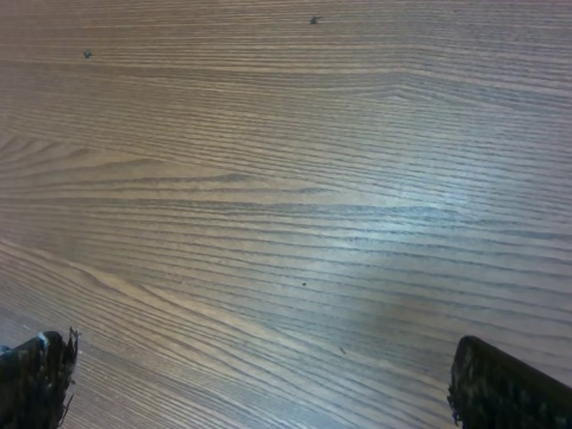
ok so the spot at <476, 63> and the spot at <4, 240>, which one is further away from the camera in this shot The spot at <4, 240>
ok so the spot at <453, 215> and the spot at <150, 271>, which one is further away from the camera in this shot The spot at <150, 271>
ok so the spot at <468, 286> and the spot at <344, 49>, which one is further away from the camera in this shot The spot at <344, 49>
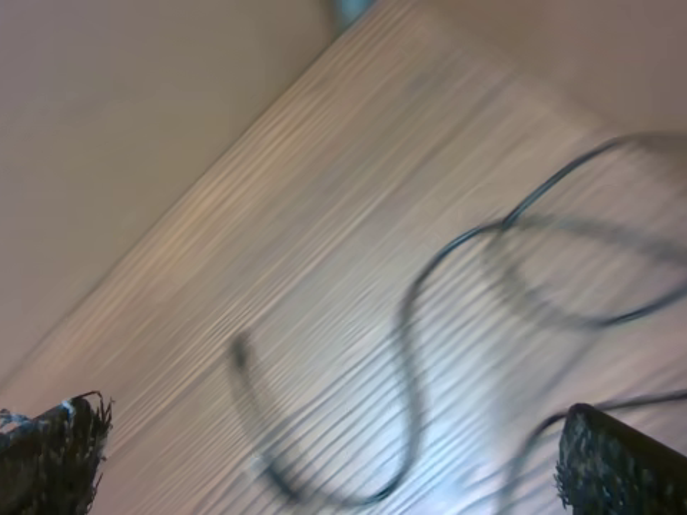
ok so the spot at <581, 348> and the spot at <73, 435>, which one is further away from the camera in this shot The spot at <581, 348>
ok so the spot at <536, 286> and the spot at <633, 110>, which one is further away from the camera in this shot The spot at <536, 286>
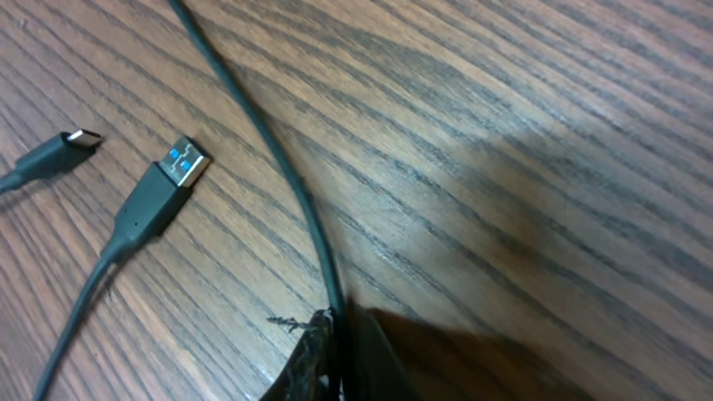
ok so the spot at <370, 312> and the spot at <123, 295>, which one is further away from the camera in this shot The spot at <123, 295>
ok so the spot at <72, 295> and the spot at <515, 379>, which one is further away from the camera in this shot The spot at <72, 295>
